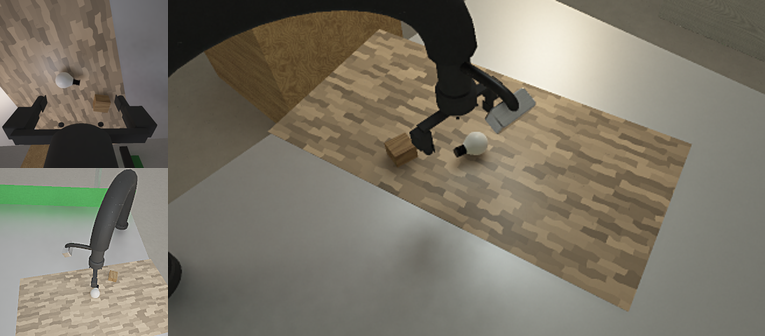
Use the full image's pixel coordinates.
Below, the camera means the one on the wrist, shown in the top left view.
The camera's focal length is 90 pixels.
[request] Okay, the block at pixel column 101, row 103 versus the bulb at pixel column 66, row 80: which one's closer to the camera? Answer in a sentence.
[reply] Between the block at pixel column 101, row 103 and the bulb at pixel column 66, row 80, the lens is nearest to the bulb.
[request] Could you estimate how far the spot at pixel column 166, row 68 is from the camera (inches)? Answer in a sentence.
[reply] The z-distance from the camera to the spot at pixel column 166, row 68 is 8.6 in.
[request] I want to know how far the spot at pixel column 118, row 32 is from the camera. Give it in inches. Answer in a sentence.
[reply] The spot at pixel column 118, row 32 is at a depth of 6.8 in.
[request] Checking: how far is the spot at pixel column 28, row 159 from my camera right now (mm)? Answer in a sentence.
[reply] The depth of the spot at pixel column 28, row 159 is 1024 mm.
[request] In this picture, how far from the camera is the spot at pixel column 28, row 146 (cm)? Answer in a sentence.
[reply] In this image, the depth of the spot at pixel column 28, row 146 is roughly 221.6 cm.
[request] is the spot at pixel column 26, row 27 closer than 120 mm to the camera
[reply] No
